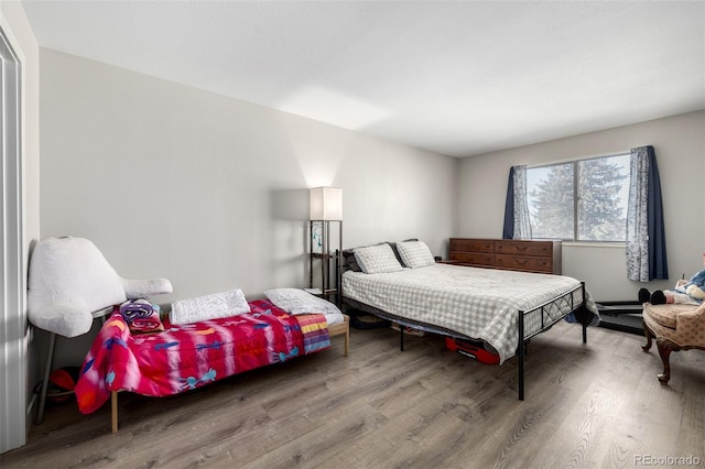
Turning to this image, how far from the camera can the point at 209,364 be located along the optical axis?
6.73 feet

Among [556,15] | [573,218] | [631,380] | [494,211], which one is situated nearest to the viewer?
[556,15]

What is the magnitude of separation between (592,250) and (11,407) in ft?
19.0

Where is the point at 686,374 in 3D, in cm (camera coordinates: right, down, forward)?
(261, 110, 239)

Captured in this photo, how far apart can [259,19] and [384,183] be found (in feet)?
9.46

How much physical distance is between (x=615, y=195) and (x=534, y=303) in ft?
9.74

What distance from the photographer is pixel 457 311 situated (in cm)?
248

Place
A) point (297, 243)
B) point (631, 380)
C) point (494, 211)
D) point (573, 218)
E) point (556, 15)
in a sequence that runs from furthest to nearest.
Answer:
point (494, 211)
point (573, 218)
point (297, 243)
point (631, 380)
point (556, 15)

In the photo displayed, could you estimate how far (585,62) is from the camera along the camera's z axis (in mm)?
2416

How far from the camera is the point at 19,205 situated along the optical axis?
1658mm

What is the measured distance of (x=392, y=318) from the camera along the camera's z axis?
3037 mm

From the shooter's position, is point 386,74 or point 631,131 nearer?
point 386,74

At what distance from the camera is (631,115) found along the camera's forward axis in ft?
11.7

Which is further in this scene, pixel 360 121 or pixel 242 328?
pixel 360 121

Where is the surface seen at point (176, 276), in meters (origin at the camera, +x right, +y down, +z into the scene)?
(-1.60, 0.39, 2.79)

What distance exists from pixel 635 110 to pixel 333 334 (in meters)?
4.10

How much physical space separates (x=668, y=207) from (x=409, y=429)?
4211mm

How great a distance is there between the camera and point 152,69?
256 cm

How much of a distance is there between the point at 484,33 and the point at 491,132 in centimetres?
237

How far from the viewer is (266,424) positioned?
1824 mm

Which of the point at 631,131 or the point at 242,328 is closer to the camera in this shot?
the point at 242,328

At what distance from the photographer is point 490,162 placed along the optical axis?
17.4 ft

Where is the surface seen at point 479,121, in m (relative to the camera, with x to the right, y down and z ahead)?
(1.56, -1.39, 3.76)
